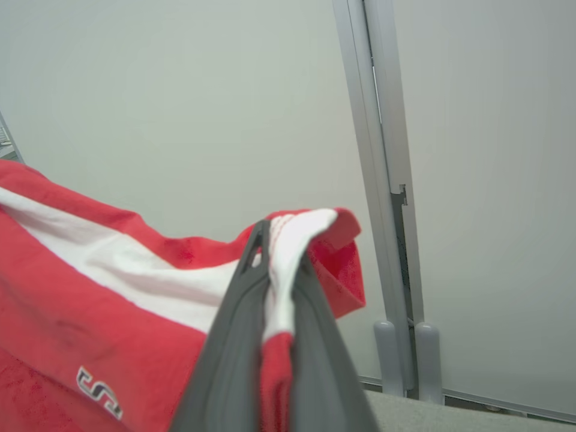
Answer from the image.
Operator: Going by depth from the camera, is pixel (459,373) the nearer one relative to the grey metal post at (381,180)?
Robot: no
Operator: Tell me how far it is between pixel (255,42) and the grey metal post at (381,180). Measure in mm. Number only.
Robot: 303
Operator: What is the distance between the camera and pixel (570,411), in mm? Number only.
Robot: 499
Operator: Pixel (382,374) nearer to the lens than pixel (376,116)?
Robot: no
